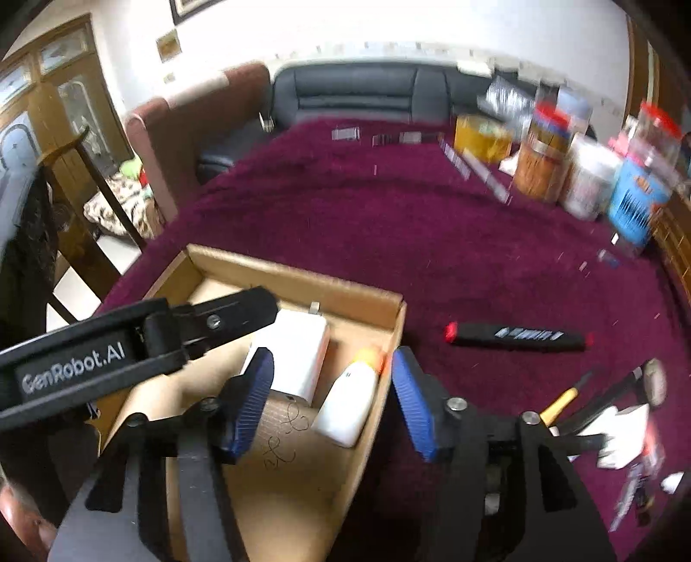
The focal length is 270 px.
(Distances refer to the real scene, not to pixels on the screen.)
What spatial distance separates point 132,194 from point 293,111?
1185 mm

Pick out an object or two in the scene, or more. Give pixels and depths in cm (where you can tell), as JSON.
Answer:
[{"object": "bottle", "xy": [348, 407], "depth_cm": 13.7}, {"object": "power bank", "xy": [298, 355], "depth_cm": 16.0}, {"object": "blue box", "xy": [635, 200]}]

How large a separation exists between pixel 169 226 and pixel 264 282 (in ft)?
0.73

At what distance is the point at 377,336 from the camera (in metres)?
0.19

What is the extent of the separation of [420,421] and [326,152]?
413 mm

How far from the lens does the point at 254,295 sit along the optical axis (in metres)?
0.11

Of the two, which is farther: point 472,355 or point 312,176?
point 312,176

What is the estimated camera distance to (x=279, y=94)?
3.954 feet

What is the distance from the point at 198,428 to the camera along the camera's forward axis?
0.208ft

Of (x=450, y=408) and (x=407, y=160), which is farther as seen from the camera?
(x=407, y=160)

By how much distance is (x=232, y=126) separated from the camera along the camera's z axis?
1.21 meters

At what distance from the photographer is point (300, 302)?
0.20m

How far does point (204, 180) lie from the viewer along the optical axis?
1157 mm

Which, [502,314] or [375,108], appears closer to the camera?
[502,314]

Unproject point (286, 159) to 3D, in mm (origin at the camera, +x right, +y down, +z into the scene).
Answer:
(-73, -201, 393)

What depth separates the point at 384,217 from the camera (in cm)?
28.0

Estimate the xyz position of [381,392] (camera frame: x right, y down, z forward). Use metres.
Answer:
(0.027, 0.059, 0.136)

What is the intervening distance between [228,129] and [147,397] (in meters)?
1.45
